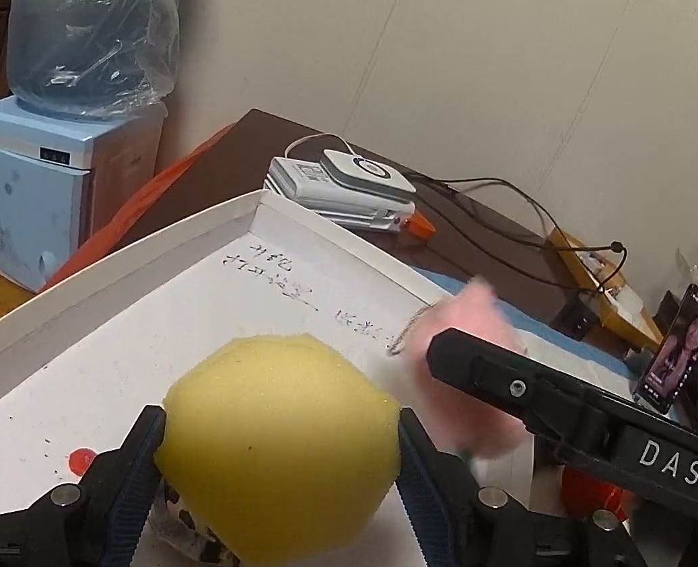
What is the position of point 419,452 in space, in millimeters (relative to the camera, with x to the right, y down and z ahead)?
(18, 40, 93)

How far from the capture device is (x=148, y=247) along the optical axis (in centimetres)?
21.6

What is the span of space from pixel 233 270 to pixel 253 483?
21.3cm

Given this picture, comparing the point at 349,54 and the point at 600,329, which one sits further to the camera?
the point at 349,54

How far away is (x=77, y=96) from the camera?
1.497ft

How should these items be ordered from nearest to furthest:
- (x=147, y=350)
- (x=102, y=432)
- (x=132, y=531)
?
(x=132, y=531)
(x=102, y=432)
(x=147, y=350)

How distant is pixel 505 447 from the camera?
15.1cm

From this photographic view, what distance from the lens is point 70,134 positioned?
45.8 centimetres

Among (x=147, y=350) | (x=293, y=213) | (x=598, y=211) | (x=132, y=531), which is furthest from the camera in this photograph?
(x=598, y=211)

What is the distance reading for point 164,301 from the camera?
235 mm

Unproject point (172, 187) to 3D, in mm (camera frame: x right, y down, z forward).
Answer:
(-160, -92, 352)

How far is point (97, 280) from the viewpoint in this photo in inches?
7.25

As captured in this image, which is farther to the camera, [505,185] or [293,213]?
[505,185]

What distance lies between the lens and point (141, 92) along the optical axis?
51.3 cm

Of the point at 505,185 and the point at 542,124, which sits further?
the point at 505,185

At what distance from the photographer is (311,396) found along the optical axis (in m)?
0.102

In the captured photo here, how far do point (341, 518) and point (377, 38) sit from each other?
72.3cm

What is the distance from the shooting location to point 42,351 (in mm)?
159

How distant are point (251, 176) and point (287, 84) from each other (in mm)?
343

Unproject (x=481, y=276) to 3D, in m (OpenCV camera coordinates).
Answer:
(0.159, -0.011, 0.478)

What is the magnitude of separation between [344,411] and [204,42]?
2.464 ft

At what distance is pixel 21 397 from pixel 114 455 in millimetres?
117

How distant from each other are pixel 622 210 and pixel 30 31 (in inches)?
44.12
